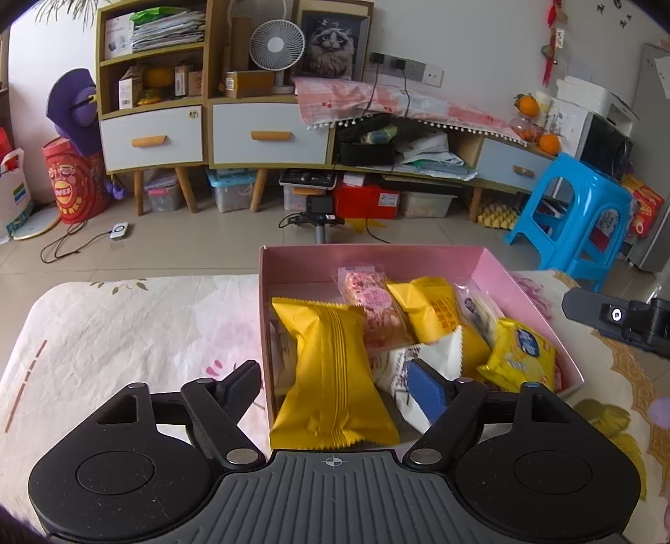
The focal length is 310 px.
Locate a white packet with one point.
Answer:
[427, 360]

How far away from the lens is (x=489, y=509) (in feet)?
0.134

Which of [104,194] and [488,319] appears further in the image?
[104,194]

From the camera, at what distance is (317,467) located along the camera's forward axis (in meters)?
0.055

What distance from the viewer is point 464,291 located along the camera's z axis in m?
0.321

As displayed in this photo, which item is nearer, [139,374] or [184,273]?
[139,374]

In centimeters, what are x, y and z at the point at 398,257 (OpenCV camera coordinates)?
(6.5, -3.3, 31.8)

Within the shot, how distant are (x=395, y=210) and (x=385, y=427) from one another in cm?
103.8

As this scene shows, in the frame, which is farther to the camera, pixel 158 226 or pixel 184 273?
pixel 158 226

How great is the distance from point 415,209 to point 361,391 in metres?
1.095

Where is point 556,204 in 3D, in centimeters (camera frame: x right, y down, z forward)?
(105.7, -41.0, 117.9)

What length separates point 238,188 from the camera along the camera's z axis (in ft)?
3.326

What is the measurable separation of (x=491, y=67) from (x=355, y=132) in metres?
0.784

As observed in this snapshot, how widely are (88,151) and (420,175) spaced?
1.210m

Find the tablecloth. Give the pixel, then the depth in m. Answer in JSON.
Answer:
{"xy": [125, 335], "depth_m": 0.238}

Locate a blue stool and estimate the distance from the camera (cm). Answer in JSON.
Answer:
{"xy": [574, 209], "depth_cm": 80.3}

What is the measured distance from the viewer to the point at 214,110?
774mm

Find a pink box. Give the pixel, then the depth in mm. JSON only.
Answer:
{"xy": [377, 254], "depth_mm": 311}

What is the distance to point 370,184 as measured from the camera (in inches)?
41.43

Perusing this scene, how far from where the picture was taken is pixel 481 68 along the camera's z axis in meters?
0.983

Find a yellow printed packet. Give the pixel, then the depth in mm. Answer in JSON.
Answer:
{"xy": [436, 310], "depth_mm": 246}

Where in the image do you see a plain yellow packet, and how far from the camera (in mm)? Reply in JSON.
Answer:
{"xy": [330, 368], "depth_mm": 171}

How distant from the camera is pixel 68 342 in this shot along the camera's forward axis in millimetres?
216
